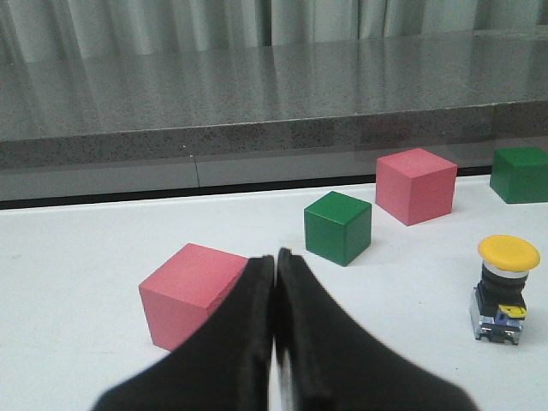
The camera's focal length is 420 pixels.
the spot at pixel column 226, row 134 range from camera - 51 cm.
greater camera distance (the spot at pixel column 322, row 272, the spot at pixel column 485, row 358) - The spot at pixel column 322, row 272.
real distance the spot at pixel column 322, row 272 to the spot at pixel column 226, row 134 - 21 cm.
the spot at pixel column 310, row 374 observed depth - 6 cm.
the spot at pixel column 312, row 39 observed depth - 108 cm.
